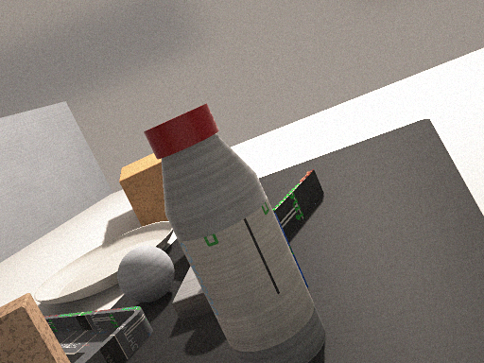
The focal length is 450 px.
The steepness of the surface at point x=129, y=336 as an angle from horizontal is 90 degrees.
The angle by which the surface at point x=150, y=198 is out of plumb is 0 degrees.
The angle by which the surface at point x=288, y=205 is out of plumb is 0 degrees.
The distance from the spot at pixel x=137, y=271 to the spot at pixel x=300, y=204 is 14.2 cm.
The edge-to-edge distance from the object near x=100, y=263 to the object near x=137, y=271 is 4.6 cm.
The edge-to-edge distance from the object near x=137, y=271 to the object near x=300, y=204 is 7.5 cm.
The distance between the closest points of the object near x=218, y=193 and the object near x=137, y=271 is 11.3 cm.
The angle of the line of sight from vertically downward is 79 degrees.
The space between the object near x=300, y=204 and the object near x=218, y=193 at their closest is 10.8 cm.
